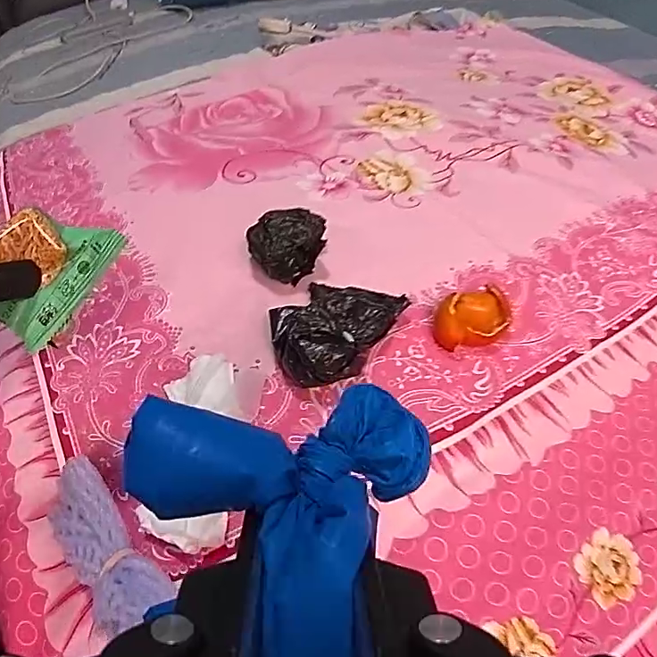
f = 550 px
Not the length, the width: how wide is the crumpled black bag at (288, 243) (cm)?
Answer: 6.3 centimetres
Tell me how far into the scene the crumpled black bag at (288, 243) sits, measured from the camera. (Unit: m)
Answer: 0.436 metres
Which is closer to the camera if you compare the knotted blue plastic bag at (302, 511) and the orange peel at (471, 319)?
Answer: the knotted blue plastic bag
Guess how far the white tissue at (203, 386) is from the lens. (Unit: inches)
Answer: 14.7 inches
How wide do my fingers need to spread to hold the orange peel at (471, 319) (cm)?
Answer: 4.4 centimetres
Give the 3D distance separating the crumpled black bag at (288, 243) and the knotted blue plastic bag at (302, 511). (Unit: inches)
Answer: 13.8 inches
